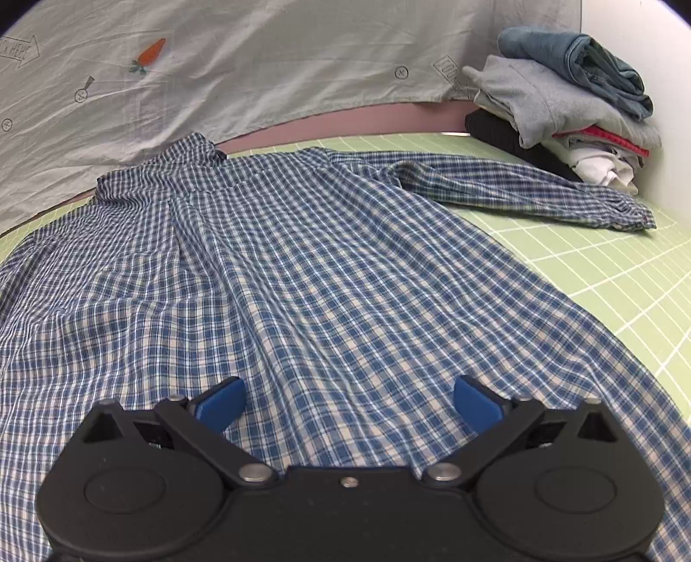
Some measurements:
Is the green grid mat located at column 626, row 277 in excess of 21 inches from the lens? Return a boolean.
False
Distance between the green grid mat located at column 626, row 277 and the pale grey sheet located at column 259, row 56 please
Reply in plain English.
I get 22.8 inches.
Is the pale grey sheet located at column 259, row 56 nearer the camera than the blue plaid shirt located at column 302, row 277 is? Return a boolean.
False
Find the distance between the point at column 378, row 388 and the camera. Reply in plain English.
Maybe 6.0 inches.
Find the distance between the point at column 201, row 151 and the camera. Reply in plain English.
Roughly 15.5 inches.
